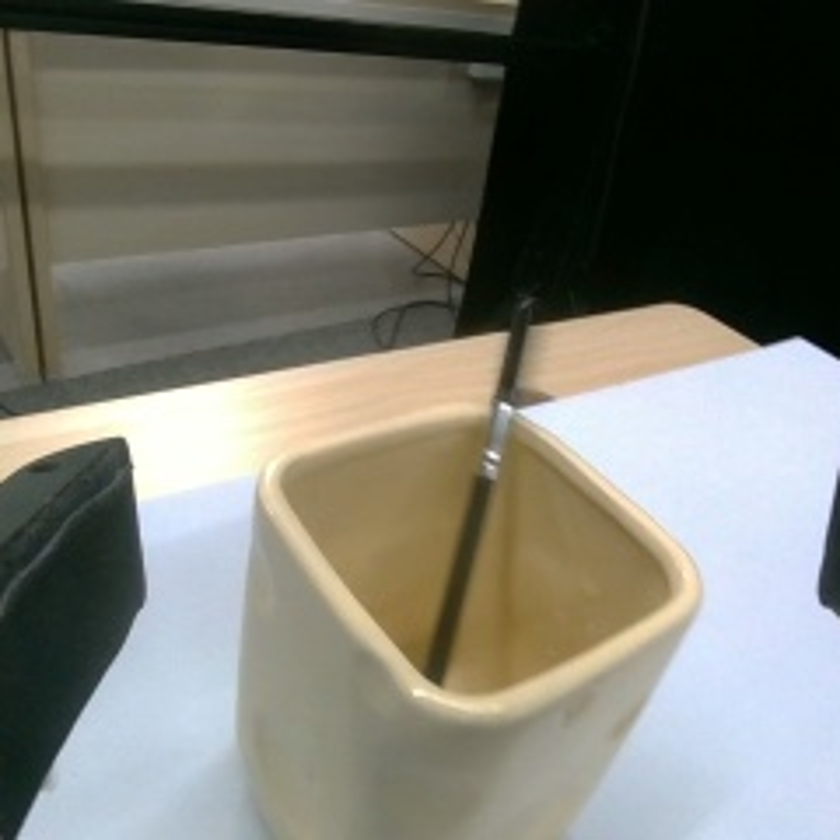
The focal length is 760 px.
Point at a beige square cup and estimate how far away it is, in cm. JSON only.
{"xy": [390, 757], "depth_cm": 13.8}
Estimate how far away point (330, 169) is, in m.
1.557
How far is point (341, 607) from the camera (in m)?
0.139
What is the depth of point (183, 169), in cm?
136.7
